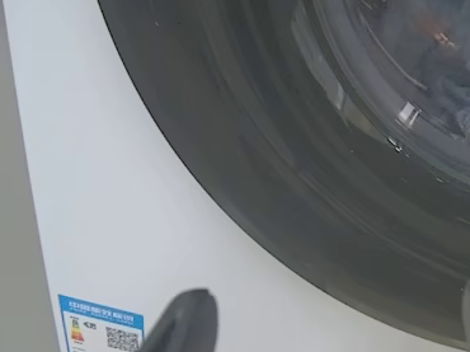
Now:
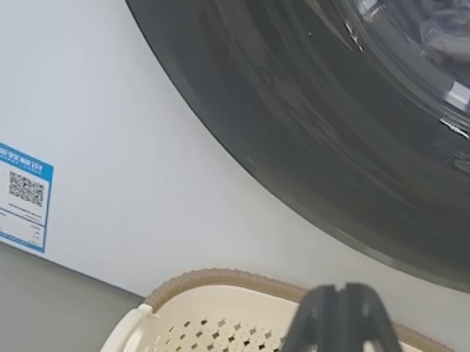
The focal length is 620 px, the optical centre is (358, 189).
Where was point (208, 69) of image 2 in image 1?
[262, 201]
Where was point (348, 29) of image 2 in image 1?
[390, 139]
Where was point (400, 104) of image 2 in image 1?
[451, 194]
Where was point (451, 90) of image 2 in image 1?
out of view
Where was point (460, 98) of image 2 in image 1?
out of view
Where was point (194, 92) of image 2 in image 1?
[254, 224]
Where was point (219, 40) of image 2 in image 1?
[266, 173]
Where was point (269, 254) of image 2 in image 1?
out of view
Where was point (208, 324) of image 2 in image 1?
out of view
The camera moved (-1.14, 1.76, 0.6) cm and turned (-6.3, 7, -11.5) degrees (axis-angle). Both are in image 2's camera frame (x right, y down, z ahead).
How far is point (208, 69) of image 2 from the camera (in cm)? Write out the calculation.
Match in image 1: (262, 201)
Lens distortion: small
Without the rotation = (262, 201) rotated by (6.3, -7, 11.5) degrees = (189, 105)
Shift in y = 105 - 69 = 36 px
Pixels from centre = 105 - 189 = -84 px
Depth = (focal length × move down - pixels from centre × move ahead) / shift = (620 × 1.76 - (-84) × 0.6) / 36 = (1091.2 - (-50.4)) / 36 = 1141.6 / 36 = 31.7 cm
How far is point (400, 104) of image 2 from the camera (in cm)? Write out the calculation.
Match in image 1: (451, 194)
Lens distortion: small
Without the rotation = (451, 194) rotated by (6.3, -7, 11.5) degrees = (379, 137)
Shift in y = 137 - 104 = 33 px
Pixels from centre = 137 - 189 = -52 px
Depth = (focal length × move down - pixels from centre × move ahead) / shift = (620 × 1.76 - (-52) × 0.6) / 33 = (1091.2 - (-31.2)) / 33 = 1122.4 / 33 = 34.0 cm
